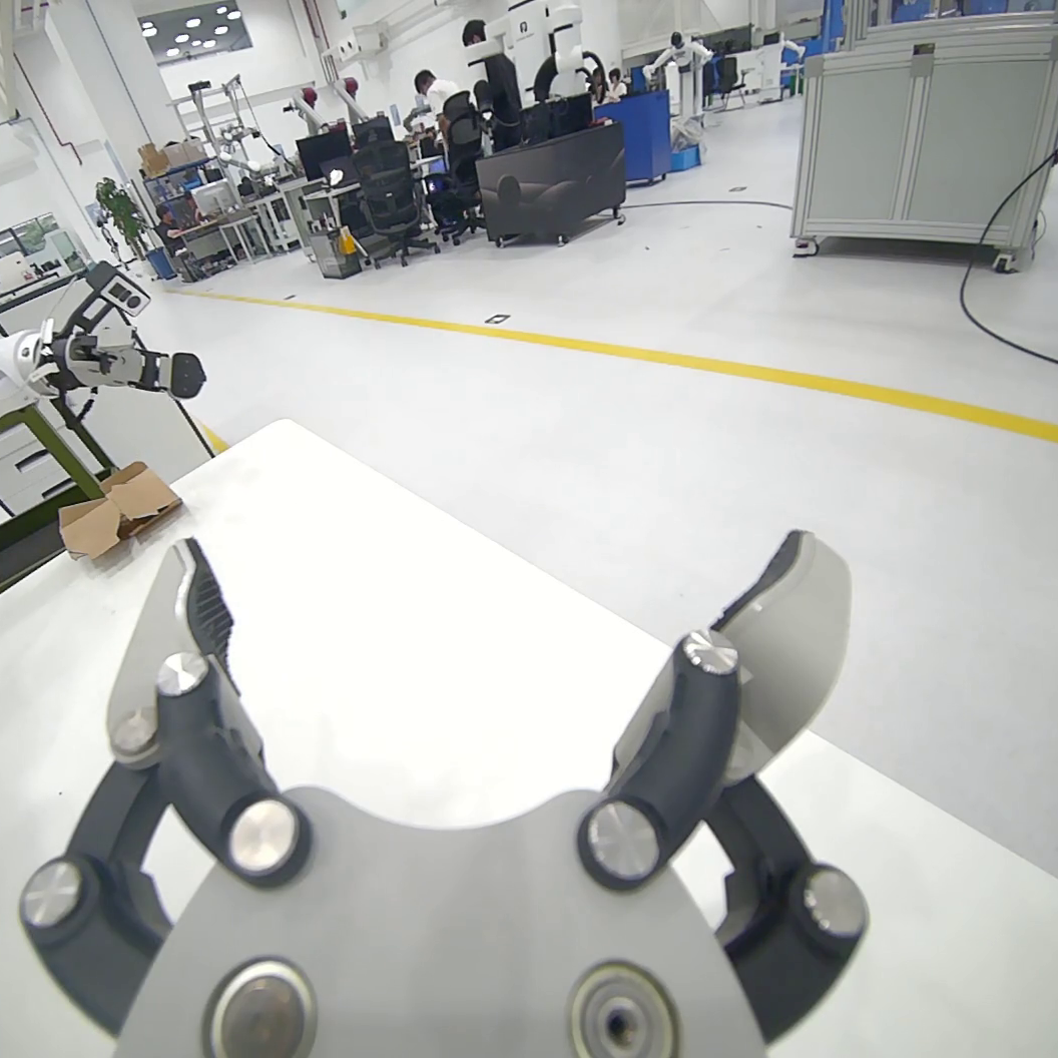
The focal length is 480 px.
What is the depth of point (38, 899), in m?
0.053
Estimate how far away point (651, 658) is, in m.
0.343
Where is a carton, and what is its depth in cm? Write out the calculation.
Pixel: (136, 497)
Opposite edges: (64, 544), (161, 480)
Size in pixels = √((161 − 64)² + (544 − 480)²) = 116 px
True size ≈ 14.0 cm
Depth = focal length × true size ÷ size in pixels = 480 × 14.0 ÷ 116 = 57.9 cm
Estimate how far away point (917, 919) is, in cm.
20.2
